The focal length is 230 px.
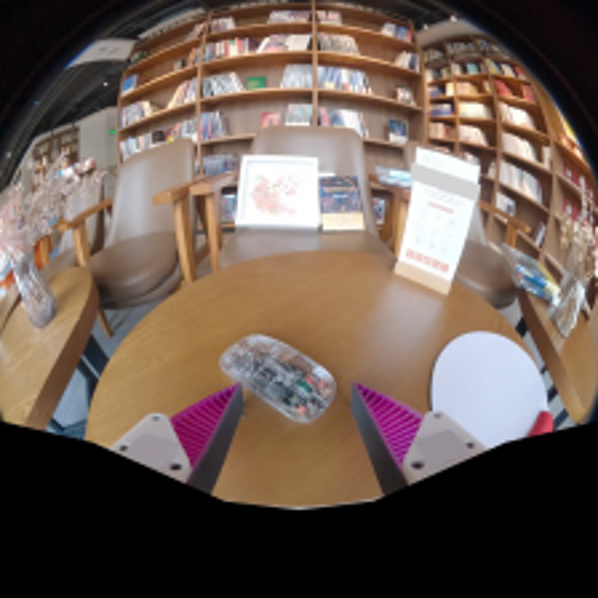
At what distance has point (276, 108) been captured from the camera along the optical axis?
57.41 inches

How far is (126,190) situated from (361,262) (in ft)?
3.56

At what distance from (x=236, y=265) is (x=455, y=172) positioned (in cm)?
39.3

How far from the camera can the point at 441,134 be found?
86.51 inches

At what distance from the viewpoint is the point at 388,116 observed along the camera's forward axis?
1.46 m

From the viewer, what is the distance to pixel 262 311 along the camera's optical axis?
305 mm

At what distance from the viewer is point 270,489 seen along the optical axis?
135 millimetres

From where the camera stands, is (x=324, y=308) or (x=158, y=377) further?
(x=324, y=308)

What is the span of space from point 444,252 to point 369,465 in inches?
12.92

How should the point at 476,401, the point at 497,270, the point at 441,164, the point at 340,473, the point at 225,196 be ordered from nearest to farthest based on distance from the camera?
the point at 340,473
the point at 476,401
the point at 441,164
the point at 497,270
the point at 225,196

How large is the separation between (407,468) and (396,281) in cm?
34.2

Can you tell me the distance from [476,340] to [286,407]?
26.8 cm

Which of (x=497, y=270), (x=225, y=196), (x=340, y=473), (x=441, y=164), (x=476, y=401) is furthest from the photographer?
(x=225, y=196)

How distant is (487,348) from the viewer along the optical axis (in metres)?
0.24

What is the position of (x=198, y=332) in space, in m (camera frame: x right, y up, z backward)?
(-0.124, -0.042, -0.269)

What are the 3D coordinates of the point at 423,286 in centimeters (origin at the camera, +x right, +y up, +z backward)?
(20.9, 1.9, -35.6)

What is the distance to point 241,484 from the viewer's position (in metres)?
0.14

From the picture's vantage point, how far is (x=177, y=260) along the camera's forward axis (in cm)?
71.6

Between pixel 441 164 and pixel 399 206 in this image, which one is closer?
pixel 441 164

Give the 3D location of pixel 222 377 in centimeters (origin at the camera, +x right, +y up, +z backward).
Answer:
(-7.8, -8.1, -22.0)

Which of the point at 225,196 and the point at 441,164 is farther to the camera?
the point at 225,196

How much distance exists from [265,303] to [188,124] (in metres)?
1.91

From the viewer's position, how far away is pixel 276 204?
806 millimetres
